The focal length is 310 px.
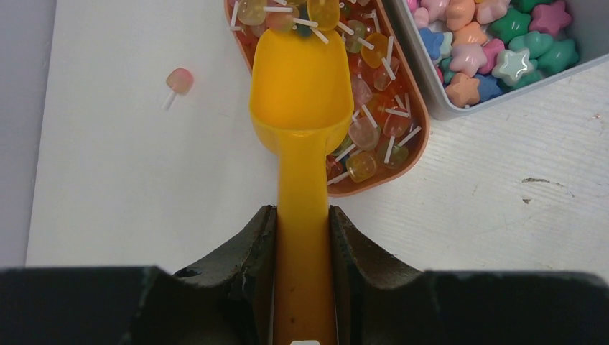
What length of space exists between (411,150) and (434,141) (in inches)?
1.33

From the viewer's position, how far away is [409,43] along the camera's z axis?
19.6 cm

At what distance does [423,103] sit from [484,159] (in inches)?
3.05

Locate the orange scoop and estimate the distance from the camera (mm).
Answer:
[301,79], 183 mm

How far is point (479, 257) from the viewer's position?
245 millimetres

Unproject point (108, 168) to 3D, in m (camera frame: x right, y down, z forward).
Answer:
(-0.210, -0.007, 0.324)

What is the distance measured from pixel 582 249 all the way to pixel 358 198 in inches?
6.58

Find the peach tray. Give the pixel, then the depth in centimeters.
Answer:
(424,134), 20.4 centimeters

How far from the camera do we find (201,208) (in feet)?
0.989

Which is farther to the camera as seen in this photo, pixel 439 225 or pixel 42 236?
pixel 42 236

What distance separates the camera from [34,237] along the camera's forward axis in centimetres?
36.5

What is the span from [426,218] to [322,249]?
0.161 m

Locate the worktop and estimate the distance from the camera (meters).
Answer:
(143, 180), 0.314 meters

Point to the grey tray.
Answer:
(518, 88)

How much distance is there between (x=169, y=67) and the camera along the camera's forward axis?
291 mm

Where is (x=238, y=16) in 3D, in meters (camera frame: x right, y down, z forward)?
(-0.049, -0.111, 0.217)

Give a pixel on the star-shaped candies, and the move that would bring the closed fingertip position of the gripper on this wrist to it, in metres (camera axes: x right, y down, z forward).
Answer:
(495,43), offset (0.128, -0.107, 0.059)

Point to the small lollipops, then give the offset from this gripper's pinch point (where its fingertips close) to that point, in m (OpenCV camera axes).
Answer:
[373,129], offset (0.048, -0.052, 0.079)

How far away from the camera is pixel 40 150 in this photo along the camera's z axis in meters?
0.344

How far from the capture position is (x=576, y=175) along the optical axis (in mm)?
221

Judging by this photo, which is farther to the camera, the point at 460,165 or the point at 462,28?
the point at 460,165

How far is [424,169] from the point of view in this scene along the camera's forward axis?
24.7cm

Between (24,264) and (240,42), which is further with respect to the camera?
(24,264)
